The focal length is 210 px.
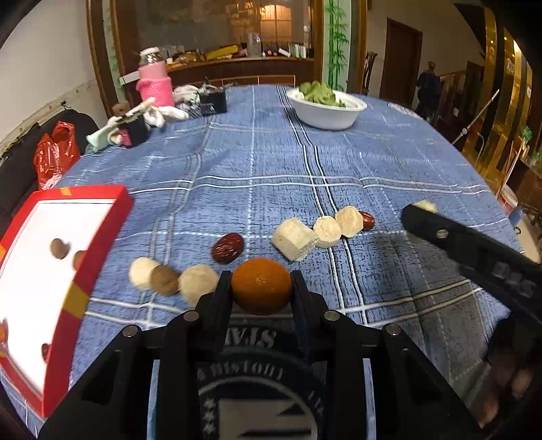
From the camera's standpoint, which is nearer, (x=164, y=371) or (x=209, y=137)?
(x=164, y=371)

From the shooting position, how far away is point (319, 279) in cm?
15.0

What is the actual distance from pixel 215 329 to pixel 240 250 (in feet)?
0.304

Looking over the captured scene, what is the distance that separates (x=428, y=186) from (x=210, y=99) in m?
0.427

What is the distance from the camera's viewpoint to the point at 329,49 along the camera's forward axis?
88.8cm

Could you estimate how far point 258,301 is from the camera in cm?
9.8

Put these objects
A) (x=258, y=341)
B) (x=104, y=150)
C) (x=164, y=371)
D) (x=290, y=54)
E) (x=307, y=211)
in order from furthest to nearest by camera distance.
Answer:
(x=290, y=54), (x=104, y=150), (x=307, y=211), (x=258, y=341), (x=164, y=371)

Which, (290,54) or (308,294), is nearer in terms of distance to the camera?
(308,294)

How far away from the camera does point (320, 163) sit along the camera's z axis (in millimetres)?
256

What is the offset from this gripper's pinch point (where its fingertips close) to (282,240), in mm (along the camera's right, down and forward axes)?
(16, -21, 24)

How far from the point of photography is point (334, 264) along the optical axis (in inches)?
6.31

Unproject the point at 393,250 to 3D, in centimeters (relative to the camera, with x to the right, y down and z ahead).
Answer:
(12.1, 2.6, 16.3)

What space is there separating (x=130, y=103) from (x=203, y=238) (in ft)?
4.918

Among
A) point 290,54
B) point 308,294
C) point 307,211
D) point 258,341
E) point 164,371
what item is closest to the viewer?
point 164,371

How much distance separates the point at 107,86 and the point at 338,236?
1799mm

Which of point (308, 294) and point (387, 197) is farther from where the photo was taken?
point (387, 197)

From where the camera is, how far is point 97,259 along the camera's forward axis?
0.493ft

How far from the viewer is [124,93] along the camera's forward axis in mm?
1116

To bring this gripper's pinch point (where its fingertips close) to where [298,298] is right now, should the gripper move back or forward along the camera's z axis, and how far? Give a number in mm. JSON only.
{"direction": "back", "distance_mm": 36}

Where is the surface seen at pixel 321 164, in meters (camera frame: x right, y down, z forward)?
(0.077, -0.074, 0.255)

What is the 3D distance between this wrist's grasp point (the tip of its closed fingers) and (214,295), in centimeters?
4.1

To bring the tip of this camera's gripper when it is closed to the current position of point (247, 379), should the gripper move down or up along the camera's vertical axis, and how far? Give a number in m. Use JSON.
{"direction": "down", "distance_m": 0.063}

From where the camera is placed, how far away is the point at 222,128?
0.329m

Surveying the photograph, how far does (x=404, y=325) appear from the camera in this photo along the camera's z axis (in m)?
0.117

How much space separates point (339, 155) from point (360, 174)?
1.80 inches

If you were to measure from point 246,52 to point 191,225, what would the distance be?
4.073ft

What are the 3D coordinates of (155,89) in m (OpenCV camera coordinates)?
(-0.241, -0.302, 0.361)
